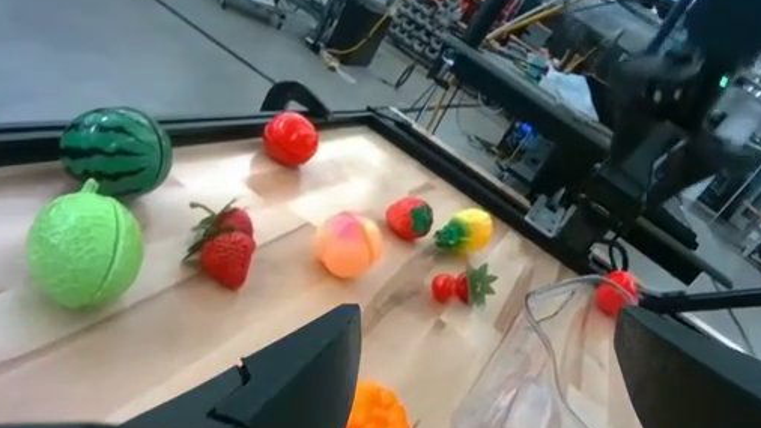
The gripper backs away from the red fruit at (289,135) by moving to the right.
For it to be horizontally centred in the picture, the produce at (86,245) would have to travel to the right.
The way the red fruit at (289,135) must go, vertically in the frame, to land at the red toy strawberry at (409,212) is down.
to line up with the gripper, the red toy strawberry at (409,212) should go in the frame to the right.
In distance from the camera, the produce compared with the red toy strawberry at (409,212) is closer.
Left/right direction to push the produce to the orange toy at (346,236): right.
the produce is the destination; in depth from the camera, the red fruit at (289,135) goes closer
